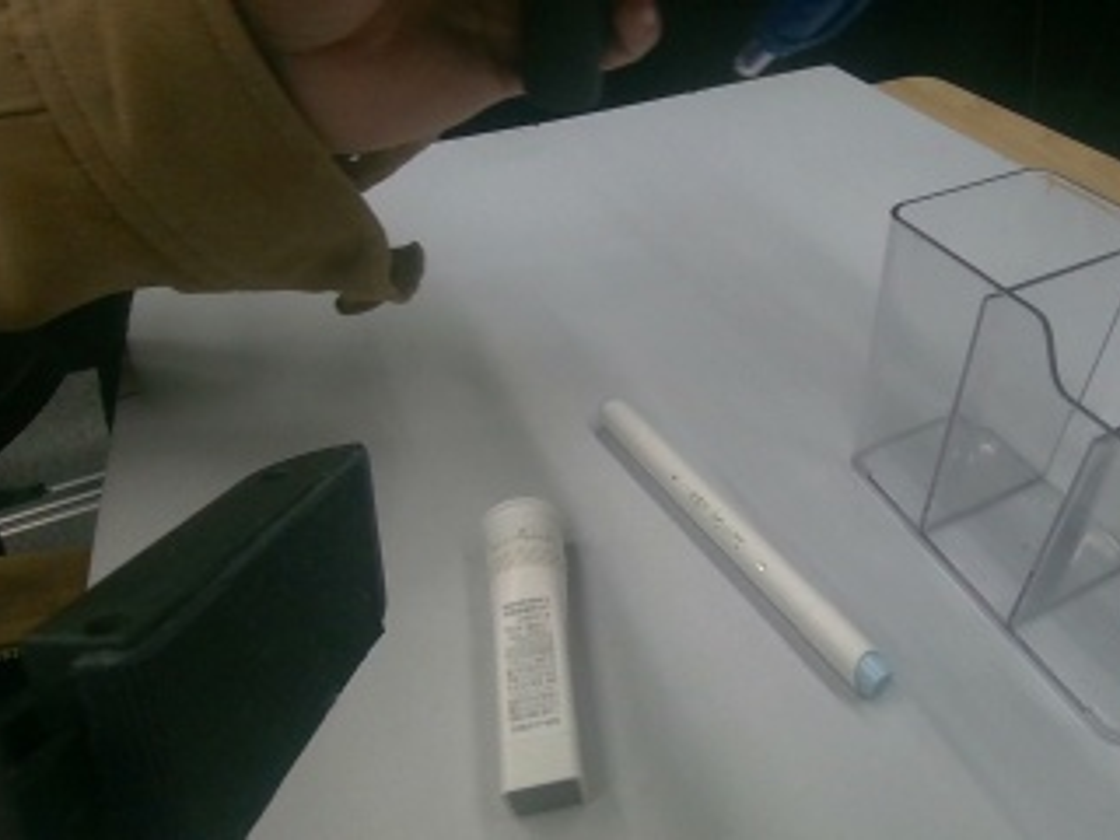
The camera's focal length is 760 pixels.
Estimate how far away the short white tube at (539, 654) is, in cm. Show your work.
Real size ≈ 2.0 cm
Endpoints: (495, 657), (568, 653)
Size in pixels = √((568 - 495)² + (657 - 653)²) = 73 px
Distance from the camera = focal length · real size / size in pixels = 760 · 2.0 / 73 = 20.8 cm
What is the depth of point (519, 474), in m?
0.28
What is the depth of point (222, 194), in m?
0.23
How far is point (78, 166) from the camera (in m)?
0.22
